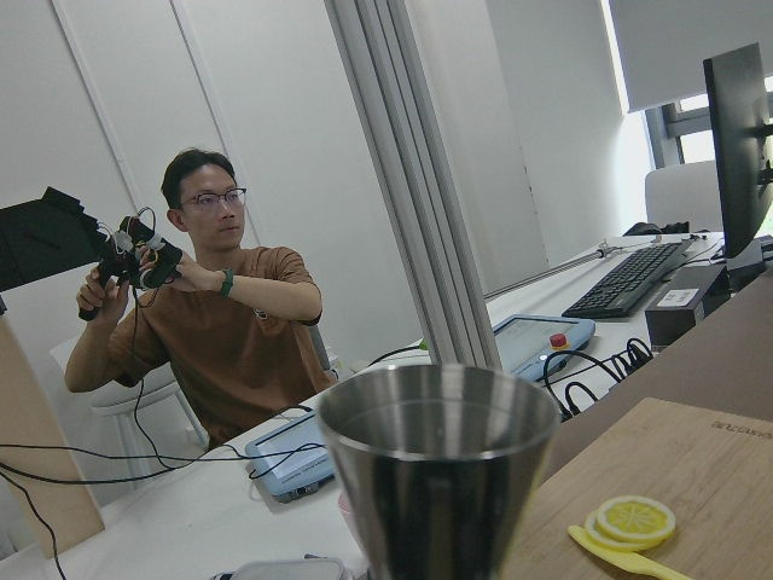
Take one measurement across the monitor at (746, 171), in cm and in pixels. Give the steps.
True size ≈ 32.2 cm
Endpoints: (732, 51), (754, 238)
Apparent size = √((754 − 732)² + (238 − 51)²) = 188 px
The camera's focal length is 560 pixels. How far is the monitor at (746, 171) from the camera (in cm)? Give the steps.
Depth = focal length × true size ÷ apparent size = 560 × 32.2 ÷ 188 = 95.9 cm
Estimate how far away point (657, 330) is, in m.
0.97
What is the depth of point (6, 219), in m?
0.84
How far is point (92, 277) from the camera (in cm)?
101.4
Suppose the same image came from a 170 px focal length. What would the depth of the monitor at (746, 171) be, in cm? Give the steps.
Depth = focal length × true size ÷ apparent size = 170 × 32.2 ÷ 188 = 29.1 cm
